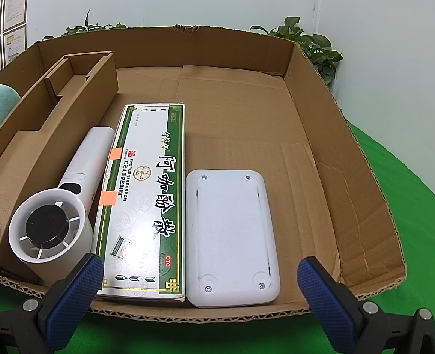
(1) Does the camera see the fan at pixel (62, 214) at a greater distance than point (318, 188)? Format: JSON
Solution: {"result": false}
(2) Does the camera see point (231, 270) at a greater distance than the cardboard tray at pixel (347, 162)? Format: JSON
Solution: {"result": false}
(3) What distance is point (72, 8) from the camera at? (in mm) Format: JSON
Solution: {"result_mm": 834}
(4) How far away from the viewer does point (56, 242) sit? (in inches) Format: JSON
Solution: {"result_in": 3.9}
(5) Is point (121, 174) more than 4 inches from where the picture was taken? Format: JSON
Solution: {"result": true}
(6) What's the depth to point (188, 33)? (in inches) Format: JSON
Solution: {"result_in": 11.5}
